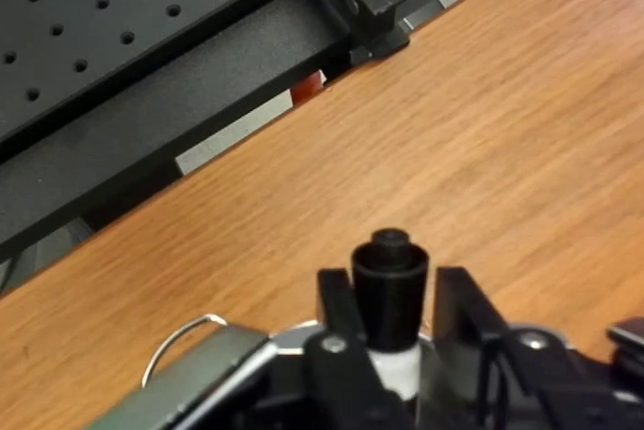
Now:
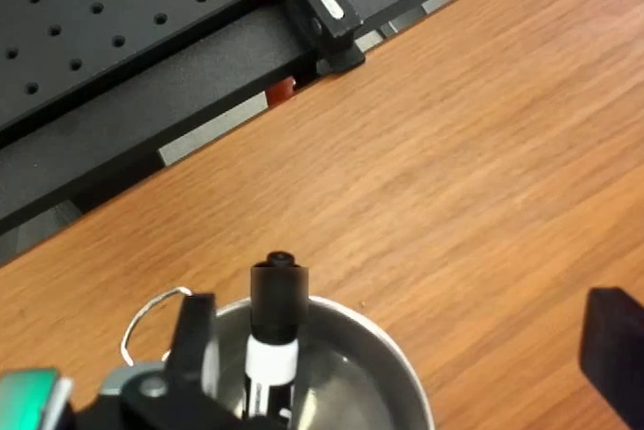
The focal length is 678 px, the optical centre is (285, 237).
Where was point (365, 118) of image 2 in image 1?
[414, 108]
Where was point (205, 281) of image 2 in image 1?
[237, 305]
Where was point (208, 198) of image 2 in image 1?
[236, 208]
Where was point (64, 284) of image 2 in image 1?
[73, 315]
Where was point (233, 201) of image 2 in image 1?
[266, 209]
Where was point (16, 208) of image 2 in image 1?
[18, 230]
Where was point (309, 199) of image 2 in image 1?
[355, 203]
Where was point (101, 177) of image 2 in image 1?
[113, 191]
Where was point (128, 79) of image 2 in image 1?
[141, 80]
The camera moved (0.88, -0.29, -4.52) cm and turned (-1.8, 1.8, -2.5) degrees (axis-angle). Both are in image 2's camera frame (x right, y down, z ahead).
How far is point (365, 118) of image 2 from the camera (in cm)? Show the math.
Same point in image 1: (414, 108)
Lens distortion: small
Corrected for the turn = (414, 108) rotated by (1.8, -1.8, 2.5) degrees = (399, 92)
Disparity in x = 399 - 365 = 34 px
Pixels from centre = 399 - 285 = 114 px
Depth = (focal length * move right - pixels from centre * move ahead) / disparity = (678 * 0.88 - 114 * (-4.52)) / 34 = (596.64 - (-515.28)) / 34 = 1111.92 / 34 = 32.7 cm
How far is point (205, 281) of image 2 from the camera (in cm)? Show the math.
Same point in image 1: (237, 305)
Lens distortion: small
Corrected for the turn = (237, 305) rotated by (1.8, -1.8, 2.5) degrees = (213, 281)
Disparity in x = 213 - 205 = 8 px, too small to triangulate
Depth: about 30.1 cm
